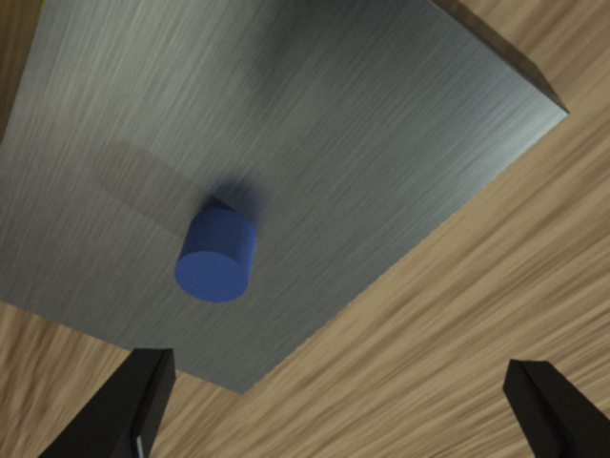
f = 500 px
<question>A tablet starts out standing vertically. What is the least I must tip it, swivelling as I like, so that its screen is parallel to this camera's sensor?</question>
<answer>49 deg.</answer>
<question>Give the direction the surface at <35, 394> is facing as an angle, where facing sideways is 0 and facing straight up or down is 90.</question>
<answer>90 deg.</answer>
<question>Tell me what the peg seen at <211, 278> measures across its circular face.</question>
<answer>24 millimetres.</answer>
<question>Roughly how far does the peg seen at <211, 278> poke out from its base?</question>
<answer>21 millimetres.</answer>
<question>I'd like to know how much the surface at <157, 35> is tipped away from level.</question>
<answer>0 deg.</answer>
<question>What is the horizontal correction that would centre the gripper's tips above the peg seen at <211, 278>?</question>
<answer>45 millimetres.</answer>
